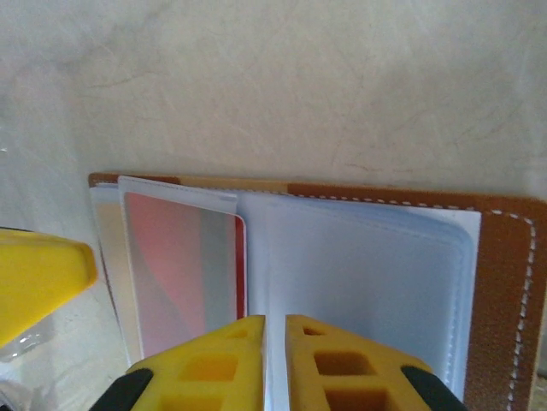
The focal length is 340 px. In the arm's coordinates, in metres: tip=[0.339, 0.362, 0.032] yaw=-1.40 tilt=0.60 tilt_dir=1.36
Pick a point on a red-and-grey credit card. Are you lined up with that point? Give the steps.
Red-and-grey credit card: at (179, 274)
Where the gripper would land, going straight down: (299, 309)
Gap right in the picture ≈ -0.052 m
Gap up in the picture ≈ 0.000 m
Picture right, in the arm's axes = (cos(yaw), sin(yaw)) = (cos(-1.40), sin(-1.40)) = (0.170, -0.985)
Picture up, in the arm's axes = (-sin(yaw), cos(yaw)) = (0.985, 0.170)
Move = gap right × picture right + gap up × picture up = -0.052 × (0.170, -0.985) + 0.000 × (0.985, 0.170) = (-0.009, 0.051) m
Target = tip + move = (0.339, 0.362) + (-0.009, 0.051) = (0.330, 0.413) m
Length of the move = √((-0.009)² + 0.051²) = 0.052 m
Lined up (within 0.02 m)? 0.052 ≥ 0.02, so no
